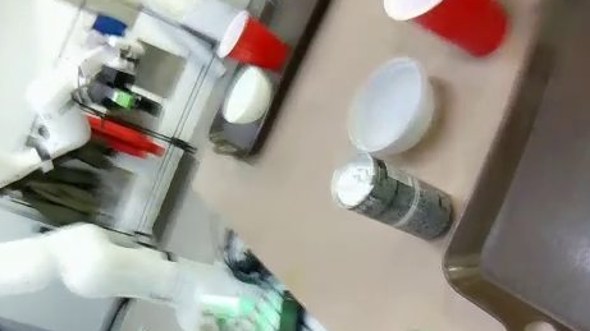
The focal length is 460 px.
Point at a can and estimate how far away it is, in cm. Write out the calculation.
Location: (390, 197)
Endpoints: (381, 222), (403, 173)
Size in pixels = √((403 − 381)² + (222 − 173)²) = 54 px
Actual size ≈ 4.6 cm
Distance from the camera = focal length × actual size ÷ size in pixels = 460 × 4.6 ÷ 54 = 39.2 cm
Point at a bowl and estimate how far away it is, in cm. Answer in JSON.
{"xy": [394, 105], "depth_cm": 52.8}
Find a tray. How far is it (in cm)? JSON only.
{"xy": [562, 242], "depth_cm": 31.1}
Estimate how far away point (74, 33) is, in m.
3.906
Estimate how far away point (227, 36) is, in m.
0.884
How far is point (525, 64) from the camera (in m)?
0.355
